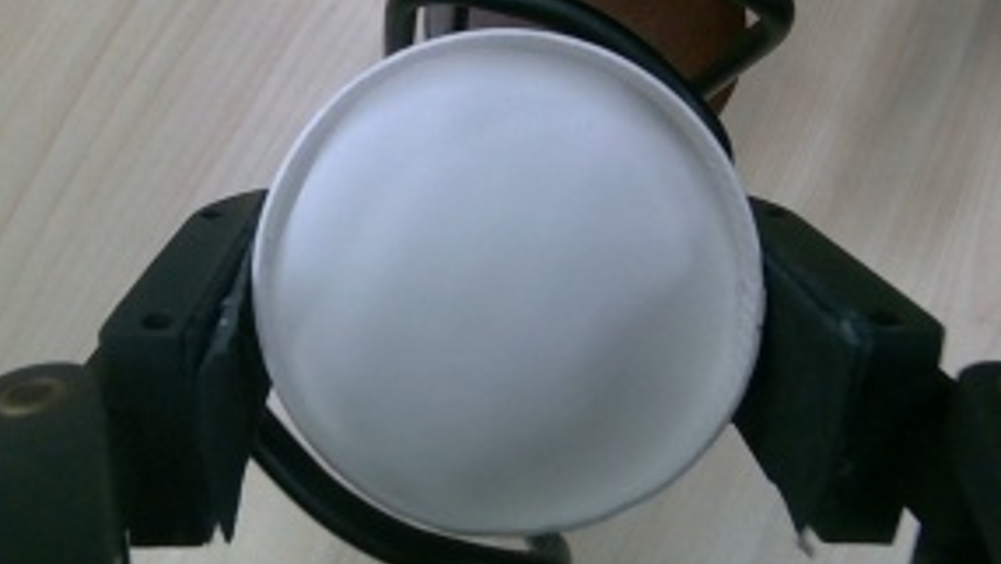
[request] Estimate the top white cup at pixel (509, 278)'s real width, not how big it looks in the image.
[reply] 0.054 m.
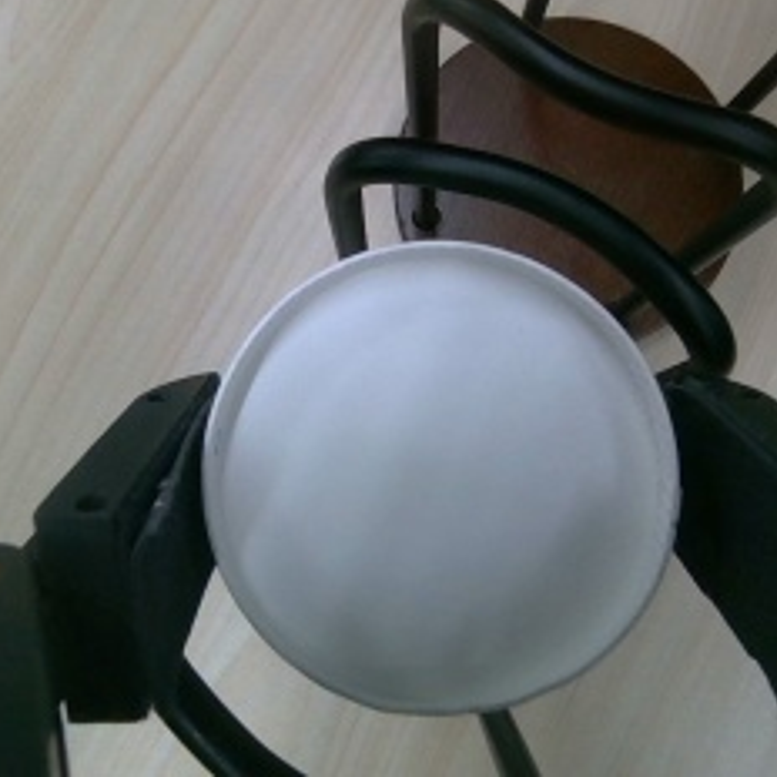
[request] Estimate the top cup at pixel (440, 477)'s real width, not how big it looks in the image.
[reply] 0.054 m.
